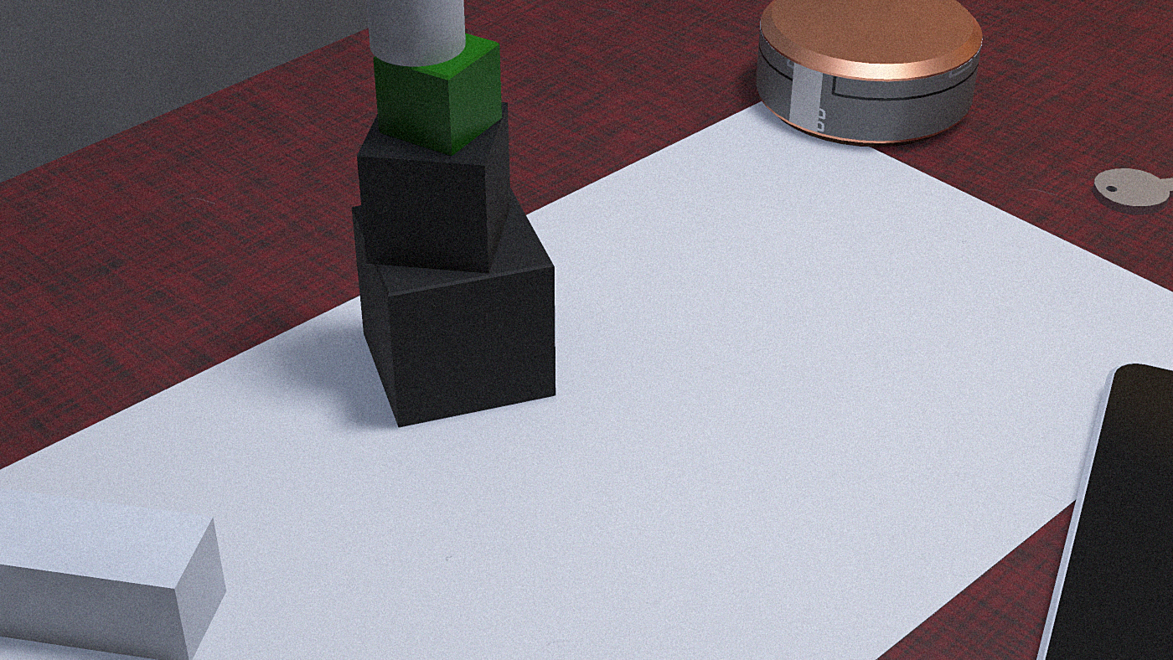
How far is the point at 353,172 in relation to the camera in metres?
0.615

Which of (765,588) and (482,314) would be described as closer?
(765,588)

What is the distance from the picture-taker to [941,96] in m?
0.620

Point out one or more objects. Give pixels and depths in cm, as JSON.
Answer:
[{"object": "cube", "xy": [441, 98], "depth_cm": 44.7}]

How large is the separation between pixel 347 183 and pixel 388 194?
149 mm

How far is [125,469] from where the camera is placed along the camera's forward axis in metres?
0.481

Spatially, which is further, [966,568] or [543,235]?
[543,235]

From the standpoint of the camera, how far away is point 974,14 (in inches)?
28.45

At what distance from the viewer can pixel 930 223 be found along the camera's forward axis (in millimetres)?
587

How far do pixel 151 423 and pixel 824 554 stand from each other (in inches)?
7.99

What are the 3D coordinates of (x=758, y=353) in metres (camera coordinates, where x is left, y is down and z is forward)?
(-0.054, 0.008, 0.526)

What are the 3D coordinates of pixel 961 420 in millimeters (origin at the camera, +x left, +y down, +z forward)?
(-113, 27, 500)

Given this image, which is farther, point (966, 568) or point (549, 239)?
point (549, 239)

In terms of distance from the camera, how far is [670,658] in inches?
16.65

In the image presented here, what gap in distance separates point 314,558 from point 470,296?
0.282ft

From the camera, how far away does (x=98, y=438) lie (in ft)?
1.613

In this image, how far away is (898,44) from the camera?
622 mm
